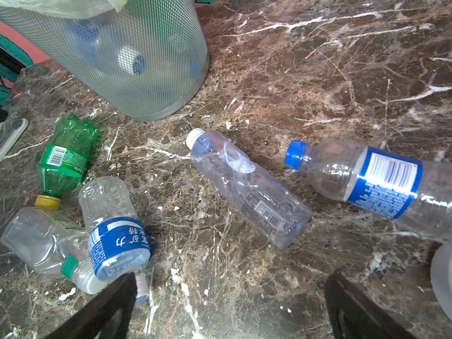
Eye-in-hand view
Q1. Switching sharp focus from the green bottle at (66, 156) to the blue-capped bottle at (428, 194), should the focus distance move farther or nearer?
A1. nearer

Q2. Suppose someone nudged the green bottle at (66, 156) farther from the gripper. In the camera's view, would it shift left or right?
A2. left

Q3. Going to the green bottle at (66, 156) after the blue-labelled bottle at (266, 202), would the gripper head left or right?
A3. left

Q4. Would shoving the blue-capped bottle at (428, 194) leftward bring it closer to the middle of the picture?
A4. yes

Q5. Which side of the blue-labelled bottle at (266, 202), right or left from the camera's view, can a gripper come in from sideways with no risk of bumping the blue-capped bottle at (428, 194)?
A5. left

